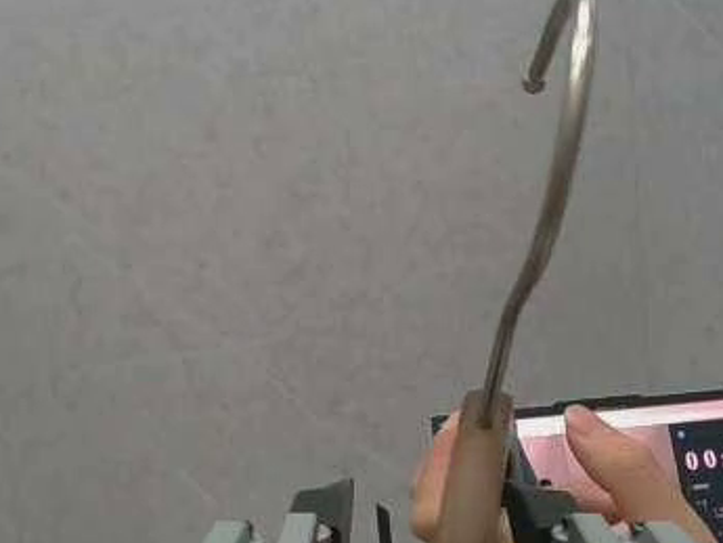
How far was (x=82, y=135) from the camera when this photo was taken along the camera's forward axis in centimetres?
84.3

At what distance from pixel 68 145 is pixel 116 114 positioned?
0.058m

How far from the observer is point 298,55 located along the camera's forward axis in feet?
2.797

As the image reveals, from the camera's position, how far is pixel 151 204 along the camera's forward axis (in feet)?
2.777

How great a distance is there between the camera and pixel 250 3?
85.0cm

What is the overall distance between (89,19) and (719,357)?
2.458 ft

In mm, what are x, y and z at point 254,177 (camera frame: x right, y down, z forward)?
(-108, -95, 851)

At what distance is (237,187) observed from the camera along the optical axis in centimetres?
85.0

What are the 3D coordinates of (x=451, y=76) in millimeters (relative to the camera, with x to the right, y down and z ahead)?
(94, -201, 859)

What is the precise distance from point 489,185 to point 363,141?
0.138 m

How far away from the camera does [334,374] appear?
2.814 ft

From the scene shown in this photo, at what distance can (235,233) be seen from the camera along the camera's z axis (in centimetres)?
85.1

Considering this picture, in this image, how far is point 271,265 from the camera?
33.56 inches

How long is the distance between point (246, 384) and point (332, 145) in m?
0.262

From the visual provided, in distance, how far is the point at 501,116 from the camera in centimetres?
86.0

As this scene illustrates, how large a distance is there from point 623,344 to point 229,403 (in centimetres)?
42.4

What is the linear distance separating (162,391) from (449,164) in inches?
14.86

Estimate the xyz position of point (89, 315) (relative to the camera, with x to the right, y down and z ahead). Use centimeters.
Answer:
(-27.7, 4.6, 84.5)
